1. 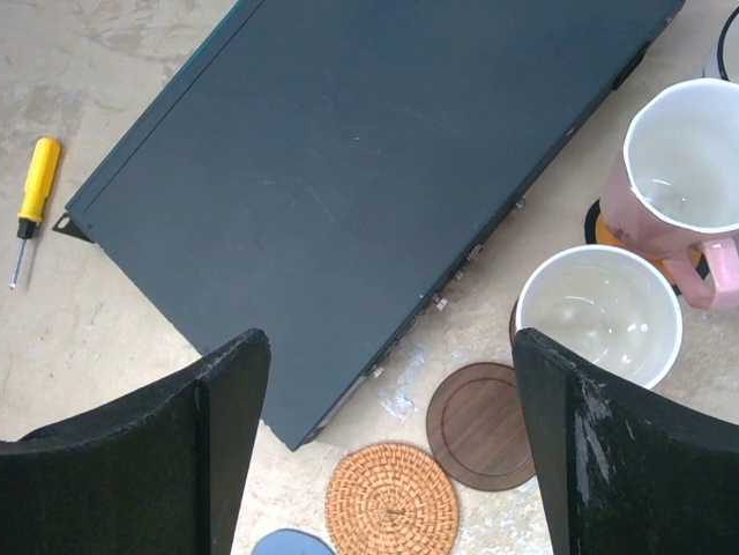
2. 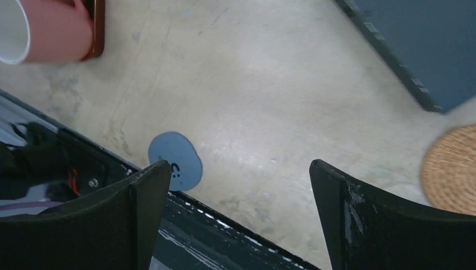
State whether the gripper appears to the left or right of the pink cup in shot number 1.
left
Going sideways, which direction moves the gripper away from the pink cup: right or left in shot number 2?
right
